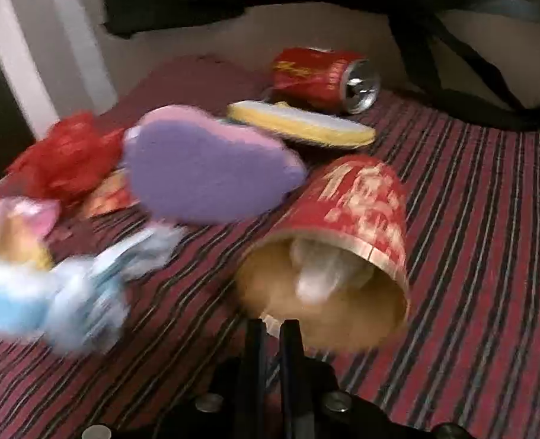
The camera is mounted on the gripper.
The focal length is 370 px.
Depth estimate for the spot at (96, 56), please.
Answer: Around 0.74 m.
Depth estimate for the spot at (295, 228), please.
Answer: Around 0.14 m.
Depth estimate for the spot at (251, 115), please.
Answer: Around 0.24 m.
Depth estimate for the spot at (406, 391), please.
Answer: Around 0.14 m.
Depth estimate for the spot at (415, 327), please.
Answer: Around 0.16 m.
Depth estimate for the spot at (390, 369), please.
Answer: Around 0.15 m.
How far is the spot at (295, 228) away from the spot at (415, 327)?
Answer: Around 0.08 m.
How far does the camera sit from the spot at (338, 27)?
Answer: Around 0.36 m.
